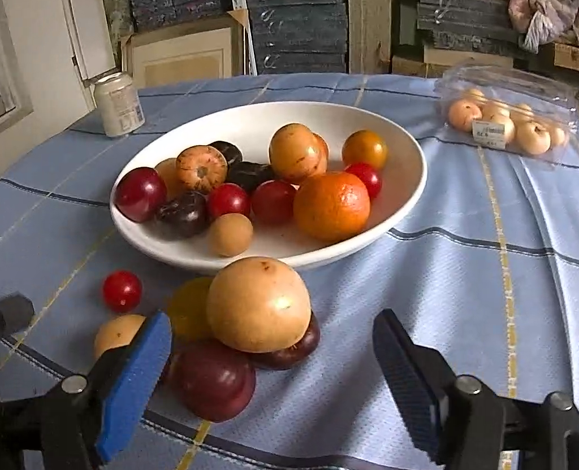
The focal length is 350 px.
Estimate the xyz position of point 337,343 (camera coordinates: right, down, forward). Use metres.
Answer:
(0.026, 0.058, 0.179)

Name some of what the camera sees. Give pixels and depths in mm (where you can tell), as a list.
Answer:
- blue checked tablecloth (530,285): 188 mm
- clear plastic punnet (510,110)
- framed panel (186,51): 1240 mm

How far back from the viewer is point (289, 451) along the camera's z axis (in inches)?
5.36

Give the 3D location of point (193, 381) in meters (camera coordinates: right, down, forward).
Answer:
(-0.039, 0.061, 0.132)

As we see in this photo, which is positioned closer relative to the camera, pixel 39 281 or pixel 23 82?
pixel 39 281

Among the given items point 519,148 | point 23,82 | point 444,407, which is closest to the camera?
point 444,407

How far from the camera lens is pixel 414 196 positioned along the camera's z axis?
21.2 cm

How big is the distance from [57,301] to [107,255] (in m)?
0.057

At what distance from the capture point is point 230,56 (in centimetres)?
121.1

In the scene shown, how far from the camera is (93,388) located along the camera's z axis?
0.070m

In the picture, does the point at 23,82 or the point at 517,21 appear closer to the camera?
the point at 517,21

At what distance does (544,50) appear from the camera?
2.699 ft

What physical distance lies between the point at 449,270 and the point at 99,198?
32.8cm

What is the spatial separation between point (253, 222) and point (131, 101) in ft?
1.074

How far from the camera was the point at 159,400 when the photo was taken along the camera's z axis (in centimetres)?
15.8

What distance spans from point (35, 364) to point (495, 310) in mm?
295

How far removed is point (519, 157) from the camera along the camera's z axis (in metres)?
0.311

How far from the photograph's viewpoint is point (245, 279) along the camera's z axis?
142mm
